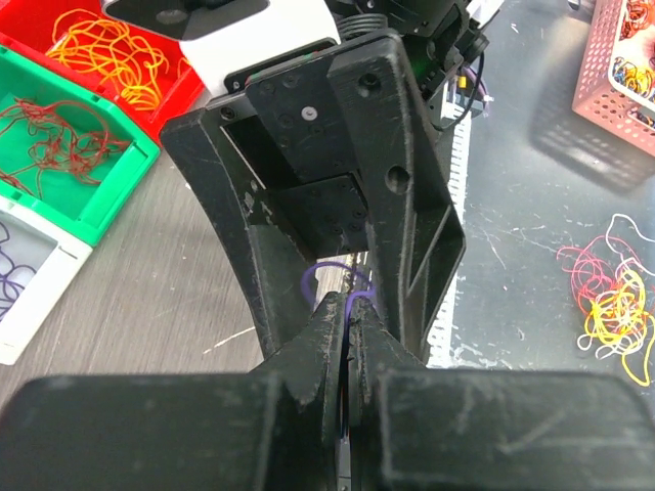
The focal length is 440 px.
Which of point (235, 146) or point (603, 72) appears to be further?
point (603, 72)

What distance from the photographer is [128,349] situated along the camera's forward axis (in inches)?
17.36

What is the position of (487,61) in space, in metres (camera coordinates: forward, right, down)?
(0.644, 0.238, -0.273)

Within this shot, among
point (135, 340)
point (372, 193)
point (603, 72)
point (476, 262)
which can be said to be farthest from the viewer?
point (603, 72)

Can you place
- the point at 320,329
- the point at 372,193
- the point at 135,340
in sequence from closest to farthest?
the point at 320,329
the point at 372,193
the point at 135,340

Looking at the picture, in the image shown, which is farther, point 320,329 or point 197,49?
point 197,49

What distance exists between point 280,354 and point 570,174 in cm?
65.4

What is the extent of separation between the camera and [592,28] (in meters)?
0.708

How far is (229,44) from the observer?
15.7cm

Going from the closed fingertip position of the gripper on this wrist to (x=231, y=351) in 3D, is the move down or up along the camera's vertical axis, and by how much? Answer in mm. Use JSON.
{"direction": "down", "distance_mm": 91}

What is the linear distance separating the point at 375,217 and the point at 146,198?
393 millimetres

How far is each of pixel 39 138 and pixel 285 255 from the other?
406 mm

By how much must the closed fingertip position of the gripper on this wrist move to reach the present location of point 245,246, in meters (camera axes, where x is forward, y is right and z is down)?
(0.029, -0.038, -0.019)

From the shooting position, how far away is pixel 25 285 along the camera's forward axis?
430 mm

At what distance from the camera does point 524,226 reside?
1.900ft

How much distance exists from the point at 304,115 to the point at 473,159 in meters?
0.479

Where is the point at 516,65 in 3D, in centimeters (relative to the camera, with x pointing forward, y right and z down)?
(65.7, 28.8, -27.3)

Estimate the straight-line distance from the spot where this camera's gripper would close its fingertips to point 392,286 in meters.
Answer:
0.019

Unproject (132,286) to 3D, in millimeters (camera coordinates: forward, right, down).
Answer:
(457, -197, 42)

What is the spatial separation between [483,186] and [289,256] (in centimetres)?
45.4

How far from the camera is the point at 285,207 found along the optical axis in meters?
0.200

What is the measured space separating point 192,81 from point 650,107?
1.941 ft

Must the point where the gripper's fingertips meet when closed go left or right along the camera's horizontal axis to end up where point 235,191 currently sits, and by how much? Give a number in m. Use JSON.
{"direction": "left", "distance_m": 0.041}

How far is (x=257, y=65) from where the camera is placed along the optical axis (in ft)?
0.533

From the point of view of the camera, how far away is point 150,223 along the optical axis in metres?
0.478

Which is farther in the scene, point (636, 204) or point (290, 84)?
point (636, 204)

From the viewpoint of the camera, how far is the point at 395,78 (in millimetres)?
137
